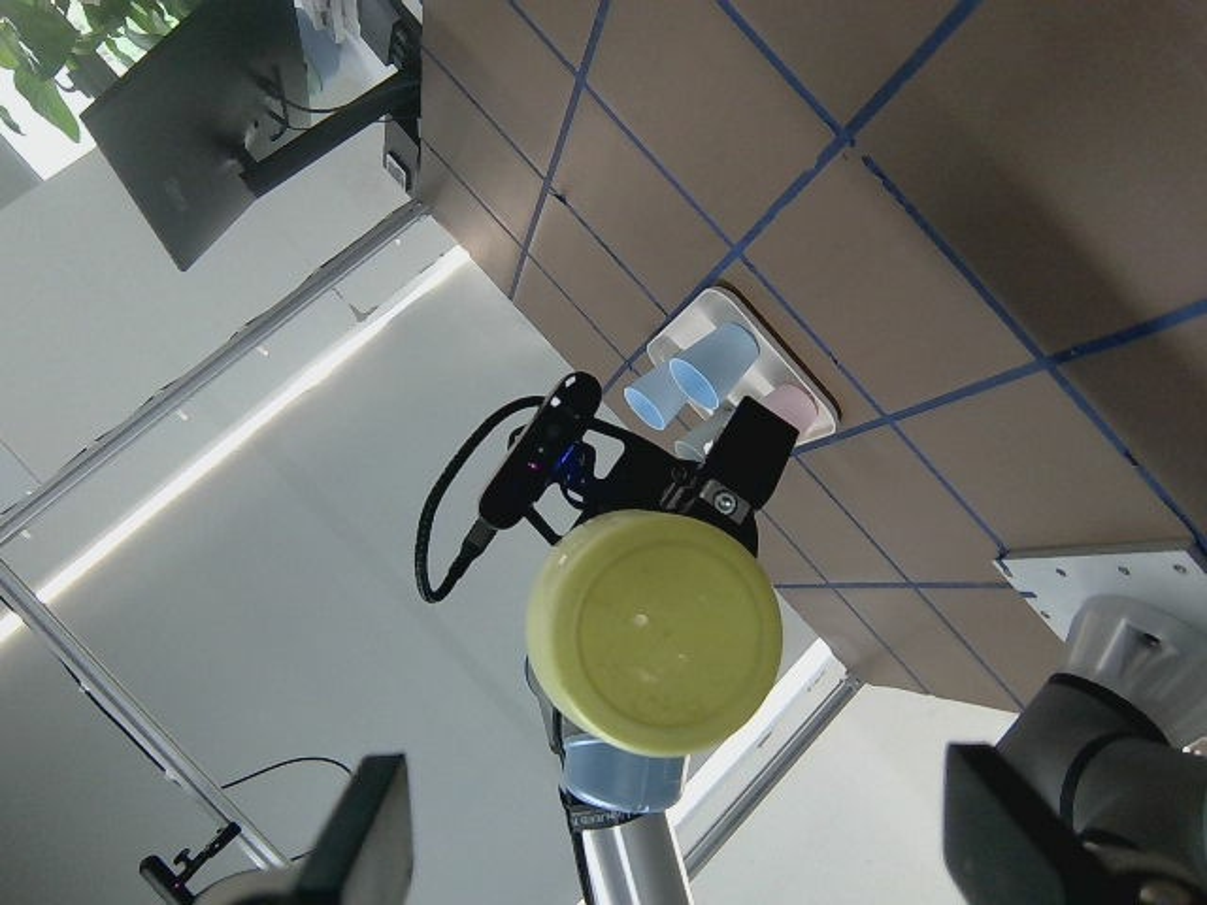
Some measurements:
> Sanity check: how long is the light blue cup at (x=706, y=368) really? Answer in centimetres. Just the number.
10.2
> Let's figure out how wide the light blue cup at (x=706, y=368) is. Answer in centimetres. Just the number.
6.5
